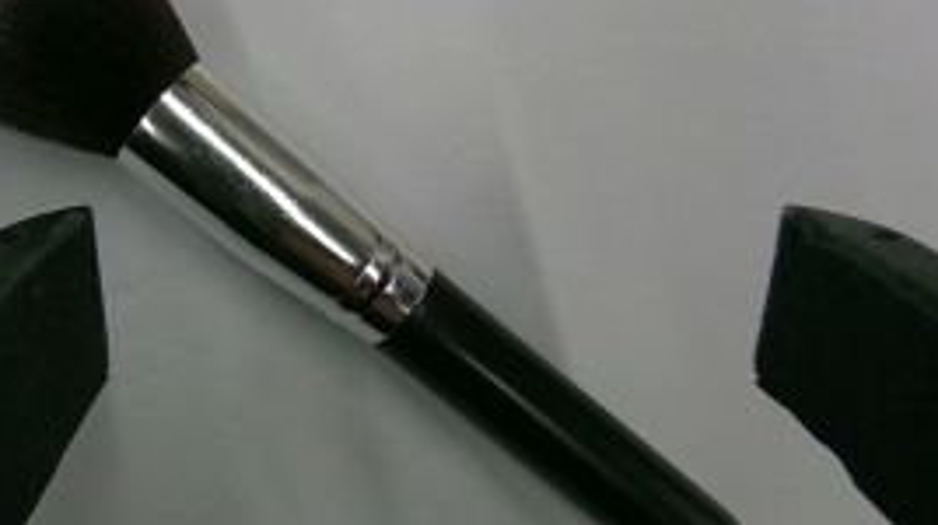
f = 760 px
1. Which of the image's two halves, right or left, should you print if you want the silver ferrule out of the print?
right
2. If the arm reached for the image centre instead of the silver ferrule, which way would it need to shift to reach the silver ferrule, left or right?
left
